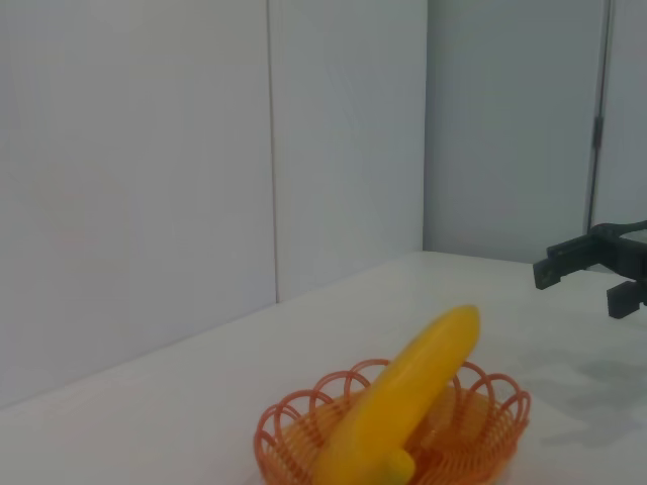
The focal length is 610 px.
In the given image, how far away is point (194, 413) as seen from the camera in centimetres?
44.5

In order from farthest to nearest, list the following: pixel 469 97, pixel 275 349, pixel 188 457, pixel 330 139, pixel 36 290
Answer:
pixel 469 97 > pixel 330 139 > pixel 275 349 > pixel 36 290 > pixel 188 457

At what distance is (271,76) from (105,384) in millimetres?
355

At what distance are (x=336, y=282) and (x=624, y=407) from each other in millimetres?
408

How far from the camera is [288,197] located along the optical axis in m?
0.704

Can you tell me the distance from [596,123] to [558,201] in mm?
118

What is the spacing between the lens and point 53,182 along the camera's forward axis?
0.467 m

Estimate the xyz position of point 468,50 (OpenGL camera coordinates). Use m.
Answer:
(0.228, 0.294, -0.931)

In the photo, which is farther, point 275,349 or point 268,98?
point 268,98

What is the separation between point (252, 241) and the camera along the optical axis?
0.661 m

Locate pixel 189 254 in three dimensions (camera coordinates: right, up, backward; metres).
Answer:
(-0.121, -0.008, -0.588)

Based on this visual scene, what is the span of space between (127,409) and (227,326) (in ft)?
0.611

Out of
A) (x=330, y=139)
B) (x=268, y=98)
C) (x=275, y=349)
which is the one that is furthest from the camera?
(x=330, y=139)

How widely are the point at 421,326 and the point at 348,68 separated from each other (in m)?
0.350

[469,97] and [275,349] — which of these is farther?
[469,97]

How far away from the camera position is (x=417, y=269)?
86.1 cm

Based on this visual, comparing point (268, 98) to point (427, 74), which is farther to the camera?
point (427, 74)

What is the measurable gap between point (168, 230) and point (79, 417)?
0.185 m

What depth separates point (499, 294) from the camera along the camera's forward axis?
0.729m

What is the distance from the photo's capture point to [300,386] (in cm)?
48.7

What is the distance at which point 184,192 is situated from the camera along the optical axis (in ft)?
1.887

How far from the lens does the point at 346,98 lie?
2.563 feet

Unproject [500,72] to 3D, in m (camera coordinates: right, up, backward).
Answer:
(0.270, 0.255, -0.911)
